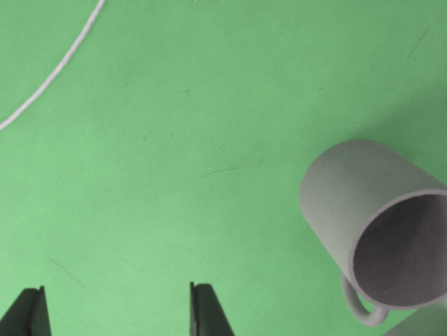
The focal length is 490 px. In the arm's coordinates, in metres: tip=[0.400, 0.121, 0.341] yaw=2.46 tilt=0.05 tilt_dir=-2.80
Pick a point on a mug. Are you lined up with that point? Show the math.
Mug: pixel (399, 240)
Spot straight below the gripper: (131, 98)
Offset right in the image ~ 0.195 m
Offset up in the image ~ -0.103 m
Image right, in the arm's axes = (cos(yaw), sin(yaw)) = (cos(2.46), sin(2.46)) = (-0.777, 0.630)
Image up, in the arm's axes = (-sin(yaw), cos(yaw)) = (-0.630, -0.777)
Move = offset right * image right + offset up * image up = 0.195 * (-0.777, 0.630) + (-0.103) * (-0.630, -0.777) = (-0.087, 0.203) m
Target = tip + move = (0.400, 0.121) + (-0.087, 0.203) = (0.313, 0.324) m
Distance to move = sqrt((-0.087)**2 + 0.203**2) = 0.221 m
Lined up (within 0.02 m)? 0.221 >= 0.02, so no
